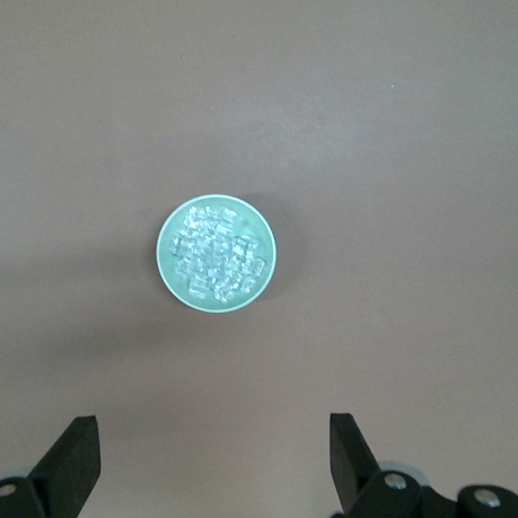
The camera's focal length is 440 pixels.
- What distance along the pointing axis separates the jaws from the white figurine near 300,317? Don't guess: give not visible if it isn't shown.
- not visible
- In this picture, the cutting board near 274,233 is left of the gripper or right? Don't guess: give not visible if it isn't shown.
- not visible
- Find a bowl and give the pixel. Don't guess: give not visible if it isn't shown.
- 164,260
